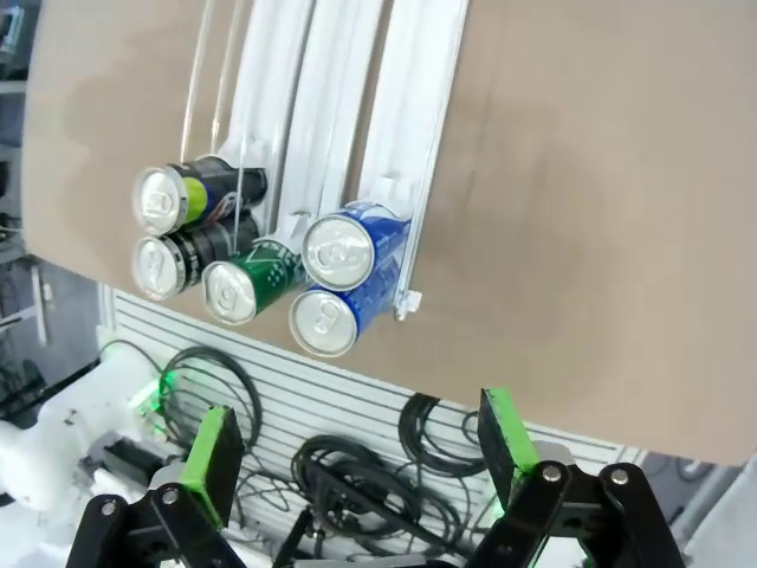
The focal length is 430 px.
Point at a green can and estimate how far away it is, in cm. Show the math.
Position in the image: (243, 284)
Edge pixels: (240, 254), (267, 307)
Span in the image = √((267 - 240)² + (307 - 254)²) = 59 px
True span ≈ 4.6 cm
Depth = focal length · true span / span in the image = 430 · 4.6 / 59 = 33.5 cm
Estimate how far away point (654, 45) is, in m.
0.286
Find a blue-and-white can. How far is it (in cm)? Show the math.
Position in the image: (350, 241)
Edge pixels: (329, 214), (375, 266)
Span in the image = √((375 - 329)² + (266 - 214)²) = 69 px
True span ≈ 4.6 cm
Depth = focal length · true span / span in the image = 430 · 4.6 / 69 = 28.7 cm
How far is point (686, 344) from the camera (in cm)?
36.4
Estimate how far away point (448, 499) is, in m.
0.676
